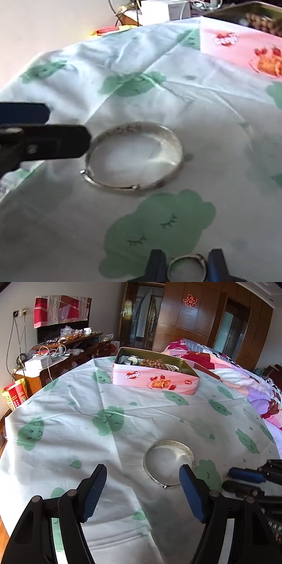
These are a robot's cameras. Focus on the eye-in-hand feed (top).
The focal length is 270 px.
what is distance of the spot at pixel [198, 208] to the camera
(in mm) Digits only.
138
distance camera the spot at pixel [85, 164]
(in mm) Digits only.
175
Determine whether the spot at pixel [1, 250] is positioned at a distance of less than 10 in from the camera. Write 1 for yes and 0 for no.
1
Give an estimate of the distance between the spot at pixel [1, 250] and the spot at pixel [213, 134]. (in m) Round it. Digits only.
0.16
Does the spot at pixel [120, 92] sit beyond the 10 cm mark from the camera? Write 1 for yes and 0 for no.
1
